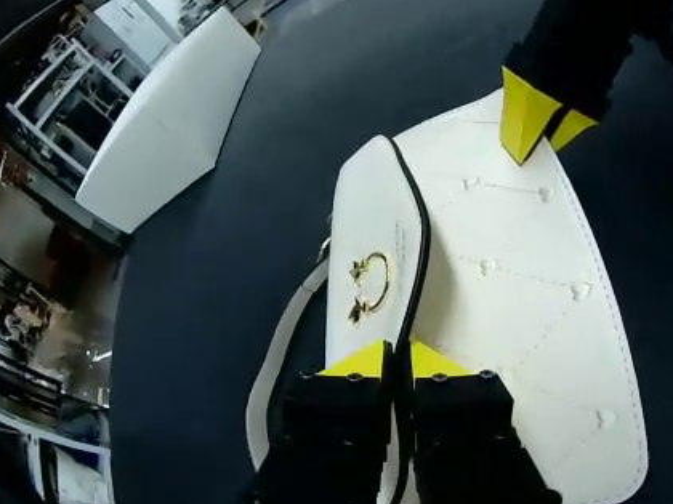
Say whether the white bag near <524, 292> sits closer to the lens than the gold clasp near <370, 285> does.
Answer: Yep.
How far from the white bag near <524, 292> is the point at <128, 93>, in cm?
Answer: 432.1cm.
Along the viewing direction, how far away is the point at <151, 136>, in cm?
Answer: 41.3cm.
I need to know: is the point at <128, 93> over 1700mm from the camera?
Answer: Yep.
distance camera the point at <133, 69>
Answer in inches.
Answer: 128.5in.
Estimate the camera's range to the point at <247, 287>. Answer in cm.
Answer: 30.6cm.
